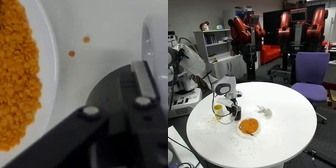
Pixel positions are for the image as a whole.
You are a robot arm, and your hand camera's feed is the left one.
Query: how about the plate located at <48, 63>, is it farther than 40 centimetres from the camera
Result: no
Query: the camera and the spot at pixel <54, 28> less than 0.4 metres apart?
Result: yes
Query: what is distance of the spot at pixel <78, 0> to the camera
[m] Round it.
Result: roughly 0.23 metres
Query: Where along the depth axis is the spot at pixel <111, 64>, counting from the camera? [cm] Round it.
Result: roughly 24 centimetres
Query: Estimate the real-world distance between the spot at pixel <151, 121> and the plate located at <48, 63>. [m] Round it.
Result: roughly 0.13 metres
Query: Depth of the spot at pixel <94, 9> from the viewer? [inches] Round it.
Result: roughly 9 inches
